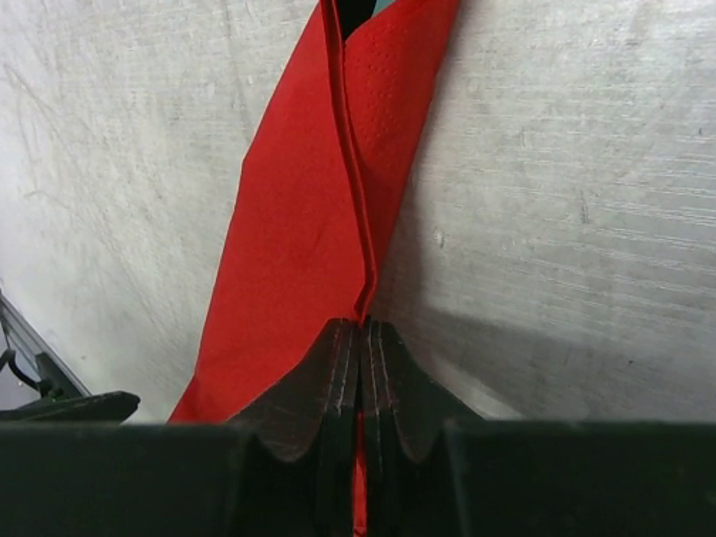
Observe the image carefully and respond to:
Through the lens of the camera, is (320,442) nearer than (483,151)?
Yes

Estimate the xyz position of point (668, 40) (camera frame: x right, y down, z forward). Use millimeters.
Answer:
(52, -38, 91)

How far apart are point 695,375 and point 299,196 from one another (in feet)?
0.331

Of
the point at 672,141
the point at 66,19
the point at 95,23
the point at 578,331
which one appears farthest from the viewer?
the point at 66,19

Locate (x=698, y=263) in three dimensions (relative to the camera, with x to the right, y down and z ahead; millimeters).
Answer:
(60, -1, 98)

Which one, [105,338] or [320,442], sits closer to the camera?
[320,442]

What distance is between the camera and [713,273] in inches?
3.80

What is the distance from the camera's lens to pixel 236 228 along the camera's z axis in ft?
0.572

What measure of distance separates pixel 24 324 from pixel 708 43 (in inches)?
28.07

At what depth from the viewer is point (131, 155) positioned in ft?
0.895

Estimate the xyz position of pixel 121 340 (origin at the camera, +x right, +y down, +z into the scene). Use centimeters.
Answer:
(-15.7, 4.7, 37.2)

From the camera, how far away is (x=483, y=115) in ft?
0.398

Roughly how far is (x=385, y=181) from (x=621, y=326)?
0.062 m

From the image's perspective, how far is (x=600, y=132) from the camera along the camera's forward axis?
0.104 m

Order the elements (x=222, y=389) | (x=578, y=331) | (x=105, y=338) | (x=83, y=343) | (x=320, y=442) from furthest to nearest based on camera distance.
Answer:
(x=83, y=343)
(x=105, y=338)
(x=222, y=389)
(x=578, y=331)
(x=320, y=442)

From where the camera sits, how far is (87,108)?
0.300m

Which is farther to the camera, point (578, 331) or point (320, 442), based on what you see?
point (578, 331)

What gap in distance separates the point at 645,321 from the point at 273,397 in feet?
0.237

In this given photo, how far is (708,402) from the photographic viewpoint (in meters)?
0.104

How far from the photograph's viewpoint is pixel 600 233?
11.0 centimetres

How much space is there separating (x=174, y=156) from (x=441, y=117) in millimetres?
147

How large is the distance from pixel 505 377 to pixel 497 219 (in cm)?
4.0

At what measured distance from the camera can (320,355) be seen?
111 mm
